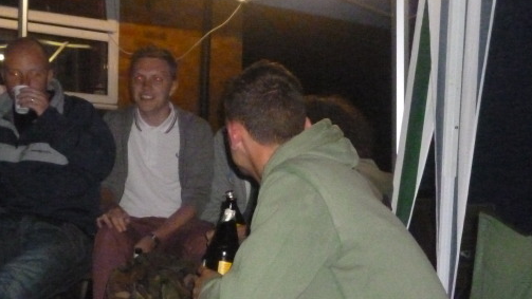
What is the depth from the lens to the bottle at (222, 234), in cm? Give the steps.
Opposite edges: (232, 193), (206, 269)
True span parallel to the image plane ≈ 18.2 cm
Apparent span = √((232 - 206)² + (269 - 193)²) = 80 px
Focal length ≈ 880 px
Depth = focal length · true span / apparent span = 880 · 18.2 / 80 = 200.2 cm
